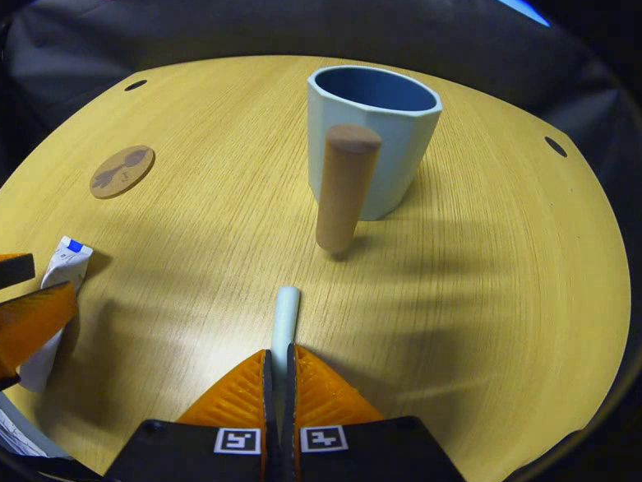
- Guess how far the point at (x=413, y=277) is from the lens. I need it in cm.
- Around 17.5 centimeters.
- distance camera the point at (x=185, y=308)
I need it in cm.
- Around 15.4 centimeters.
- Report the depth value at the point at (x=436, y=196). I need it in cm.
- Around 21.5 centimeters.
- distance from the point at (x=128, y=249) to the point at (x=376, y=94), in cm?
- Around 23.3 centimeters.
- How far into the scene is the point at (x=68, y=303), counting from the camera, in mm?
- Around 121 millimeters.
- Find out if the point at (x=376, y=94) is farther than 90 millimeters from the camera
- Yep.
